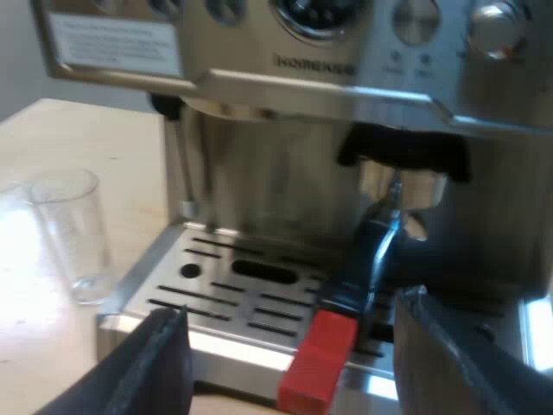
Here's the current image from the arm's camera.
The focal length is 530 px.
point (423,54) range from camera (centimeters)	23.4
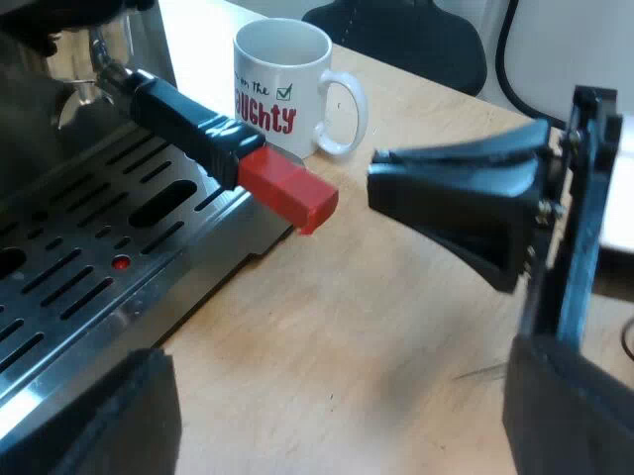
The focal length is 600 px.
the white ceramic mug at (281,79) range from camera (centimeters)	47.1
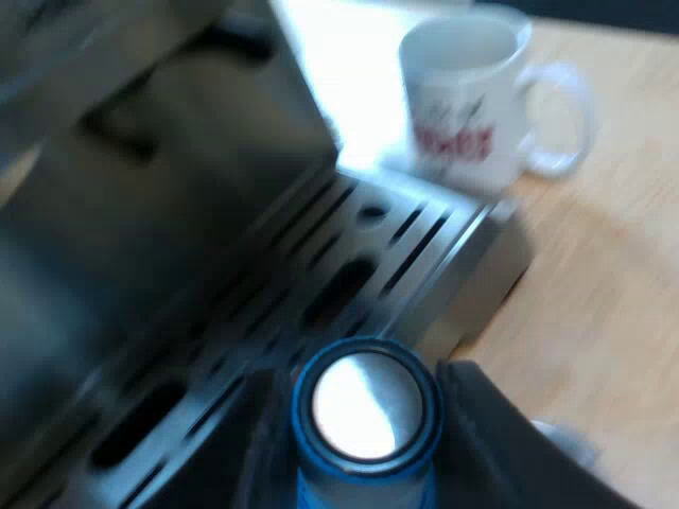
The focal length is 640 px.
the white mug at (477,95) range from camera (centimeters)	37.4
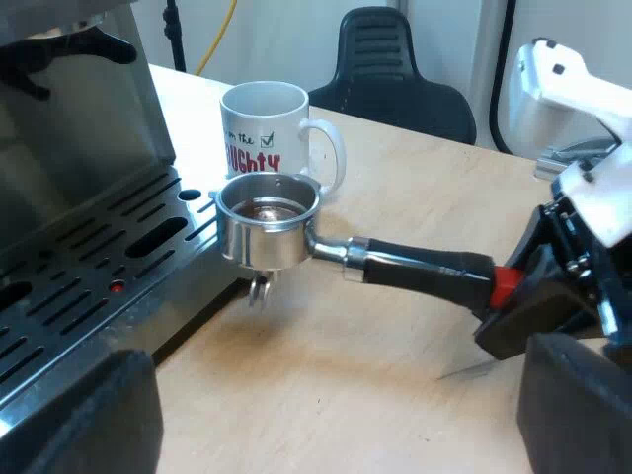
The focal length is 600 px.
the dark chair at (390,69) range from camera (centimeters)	120.7
